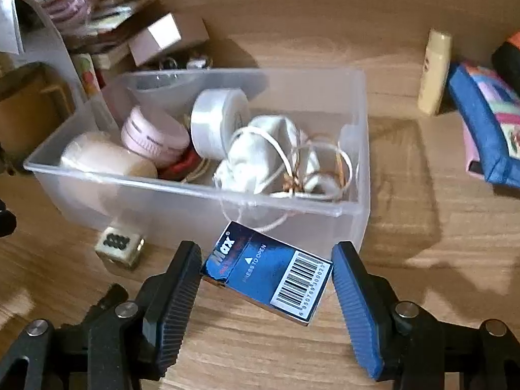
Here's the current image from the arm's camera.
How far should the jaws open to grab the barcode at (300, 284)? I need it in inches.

0.6 in.

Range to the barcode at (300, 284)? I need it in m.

0.111 m.

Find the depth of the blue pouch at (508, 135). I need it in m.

0.201 m.

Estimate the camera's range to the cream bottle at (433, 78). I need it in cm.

30.3 cm.

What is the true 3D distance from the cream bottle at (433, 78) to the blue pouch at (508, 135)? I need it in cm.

12.7 cm.

